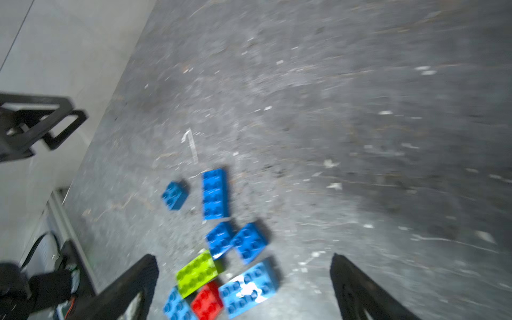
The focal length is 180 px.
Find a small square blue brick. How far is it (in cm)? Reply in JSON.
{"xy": [249, 242], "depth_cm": 21.4}
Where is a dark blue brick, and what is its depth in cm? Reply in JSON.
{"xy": [175, 196], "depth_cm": 28.0}
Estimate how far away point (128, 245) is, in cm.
33.4
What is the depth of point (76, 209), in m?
0.453
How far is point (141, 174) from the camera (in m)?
0.361
